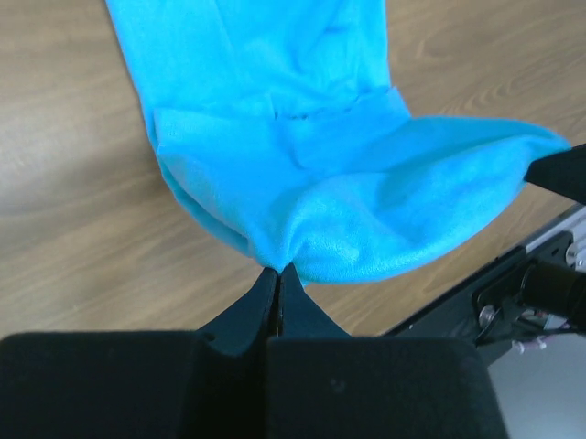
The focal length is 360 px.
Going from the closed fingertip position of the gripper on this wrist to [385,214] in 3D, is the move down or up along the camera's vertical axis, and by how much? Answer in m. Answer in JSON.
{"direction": "up", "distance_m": 0.023}

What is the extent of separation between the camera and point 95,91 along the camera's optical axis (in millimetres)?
231

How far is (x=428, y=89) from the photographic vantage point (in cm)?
35.2

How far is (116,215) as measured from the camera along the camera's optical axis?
0.813 ft

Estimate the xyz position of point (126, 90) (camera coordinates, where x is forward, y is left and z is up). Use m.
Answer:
(0.239, 0.113, 0.090)

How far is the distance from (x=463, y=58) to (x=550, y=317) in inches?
13.86

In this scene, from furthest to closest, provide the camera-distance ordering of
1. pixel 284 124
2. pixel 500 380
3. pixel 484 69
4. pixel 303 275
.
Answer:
pixel 500 380
pixel 484 69
pixel 284 124
pixel 303 275

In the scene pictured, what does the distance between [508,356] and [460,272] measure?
6.83 inches

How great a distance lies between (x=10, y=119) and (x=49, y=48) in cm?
4.9

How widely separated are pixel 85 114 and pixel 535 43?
472mm

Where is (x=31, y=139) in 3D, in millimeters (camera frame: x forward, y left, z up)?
(220, 164, 53)

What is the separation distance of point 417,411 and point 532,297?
50.6 cm

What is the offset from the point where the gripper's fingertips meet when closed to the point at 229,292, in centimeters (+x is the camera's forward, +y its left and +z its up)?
(14.5, 4.8, -3.7)

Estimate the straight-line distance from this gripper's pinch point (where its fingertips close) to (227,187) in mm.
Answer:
59

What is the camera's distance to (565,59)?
1.446 feet

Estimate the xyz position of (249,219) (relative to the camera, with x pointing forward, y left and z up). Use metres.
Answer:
(0.144, 0.018, 0.002)

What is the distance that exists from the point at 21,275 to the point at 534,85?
21.17 inches

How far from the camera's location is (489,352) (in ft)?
1.510

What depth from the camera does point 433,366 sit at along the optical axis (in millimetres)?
31

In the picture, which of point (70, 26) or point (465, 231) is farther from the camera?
point (70, 26)

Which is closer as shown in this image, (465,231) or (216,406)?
(216,406)

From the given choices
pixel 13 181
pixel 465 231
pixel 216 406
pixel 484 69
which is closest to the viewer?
pixel 216 406

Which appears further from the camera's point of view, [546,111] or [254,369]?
[546,111]

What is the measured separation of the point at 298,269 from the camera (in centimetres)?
14.6

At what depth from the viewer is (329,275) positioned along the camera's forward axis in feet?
0.494

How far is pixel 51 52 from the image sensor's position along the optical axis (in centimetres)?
21.8

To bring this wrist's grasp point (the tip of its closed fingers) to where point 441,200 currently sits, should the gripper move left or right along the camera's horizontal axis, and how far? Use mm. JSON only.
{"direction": "right", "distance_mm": 80}
